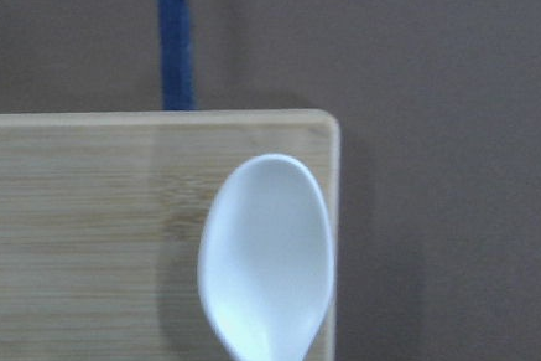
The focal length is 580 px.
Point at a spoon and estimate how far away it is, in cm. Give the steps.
Location: (266, 253)
Edge pixels: (198, 289), (332, 289)
Size in the image = 332 − 198 = 134 px
True size ≈ 3.4 cm
Depth = focal length × true size / size in the image = 580 × 3.4 / 134 = 14.7 cm
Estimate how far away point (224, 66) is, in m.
0.17
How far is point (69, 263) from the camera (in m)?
0.16
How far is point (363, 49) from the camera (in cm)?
17.1
